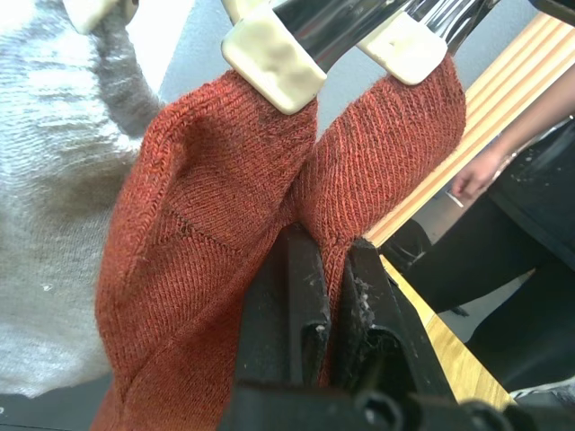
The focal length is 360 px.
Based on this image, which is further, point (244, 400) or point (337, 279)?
point (337, 279)

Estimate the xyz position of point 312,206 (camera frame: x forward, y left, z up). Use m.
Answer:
(0.081, -0.006, 0.002)

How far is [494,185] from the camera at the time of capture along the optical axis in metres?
0.697

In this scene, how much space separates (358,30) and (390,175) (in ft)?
0.100

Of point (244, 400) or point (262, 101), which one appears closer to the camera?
point (244, 400)

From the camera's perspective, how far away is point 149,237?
71 millimetres

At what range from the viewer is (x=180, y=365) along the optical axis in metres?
0.088

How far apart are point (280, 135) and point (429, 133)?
0.033 m

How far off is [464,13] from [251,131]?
0.206ft

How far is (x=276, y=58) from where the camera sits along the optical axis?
0.220 feet

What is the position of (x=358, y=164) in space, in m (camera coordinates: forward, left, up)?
(0.077, -0.016, 0.011)

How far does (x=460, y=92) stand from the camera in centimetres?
7.9

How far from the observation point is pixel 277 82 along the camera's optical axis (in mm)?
69

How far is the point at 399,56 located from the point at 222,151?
4.2 cm

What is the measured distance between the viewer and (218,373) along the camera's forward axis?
0.090 meters

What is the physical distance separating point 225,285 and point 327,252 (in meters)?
0.028

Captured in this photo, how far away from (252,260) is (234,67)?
0.146ft

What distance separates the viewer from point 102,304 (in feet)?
0.242

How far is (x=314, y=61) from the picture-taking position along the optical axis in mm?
69

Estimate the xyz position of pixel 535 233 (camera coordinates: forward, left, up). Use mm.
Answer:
(646, -460, -34)
